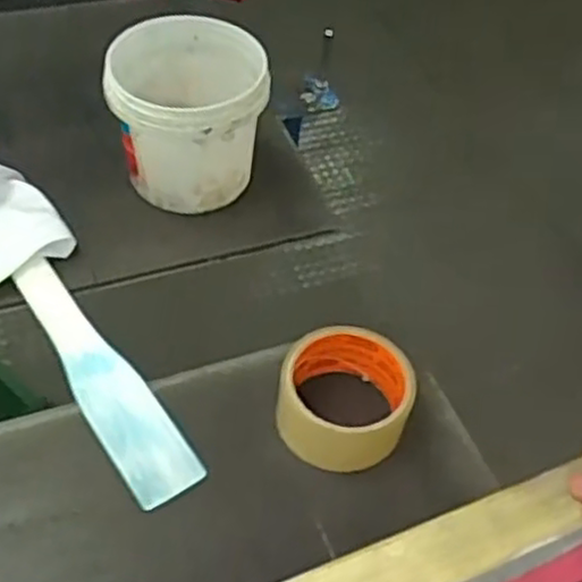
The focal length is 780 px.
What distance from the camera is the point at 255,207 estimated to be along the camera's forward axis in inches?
26.76

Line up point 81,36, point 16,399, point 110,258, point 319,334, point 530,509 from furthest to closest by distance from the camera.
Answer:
point 16,399 > point 81,36 > point 110,258 > point 319,334 > point 530,509

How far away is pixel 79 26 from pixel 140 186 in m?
0.29

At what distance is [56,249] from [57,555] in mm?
246

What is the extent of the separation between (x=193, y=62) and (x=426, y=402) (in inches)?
13.94

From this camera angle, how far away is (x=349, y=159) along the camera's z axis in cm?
195.7

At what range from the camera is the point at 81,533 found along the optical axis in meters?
0.50

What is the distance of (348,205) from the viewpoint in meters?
1.83

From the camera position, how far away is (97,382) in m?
0.56

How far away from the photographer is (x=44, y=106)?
0.76 meters

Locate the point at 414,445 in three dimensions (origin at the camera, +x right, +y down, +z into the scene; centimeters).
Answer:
(8.7, 10.9, 55.0)

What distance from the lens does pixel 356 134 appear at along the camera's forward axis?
6.671 feet

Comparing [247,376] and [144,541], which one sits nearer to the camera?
[144,541]

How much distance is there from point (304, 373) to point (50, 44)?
491 millimetres

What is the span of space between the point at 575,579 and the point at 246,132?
39.9 cm

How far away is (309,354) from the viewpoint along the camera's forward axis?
566mm

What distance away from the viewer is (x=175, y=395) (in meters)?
0.56

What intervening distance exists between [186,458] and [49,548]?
101 millimetres

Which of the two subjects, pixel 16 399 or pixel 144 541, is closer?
pixel 144 541

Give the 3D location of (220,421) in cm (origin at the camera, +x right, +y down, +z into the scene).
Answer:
(-5.0, 9.2, 55.5)

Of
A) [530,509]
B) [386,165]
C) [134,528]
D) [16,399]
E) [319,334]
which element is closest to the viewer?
[530,509]

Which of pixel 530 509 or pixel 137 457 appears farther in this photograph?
pixel 137 457

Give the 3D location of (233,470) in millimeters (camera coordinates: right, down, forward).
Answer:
(-39, 121, 531)
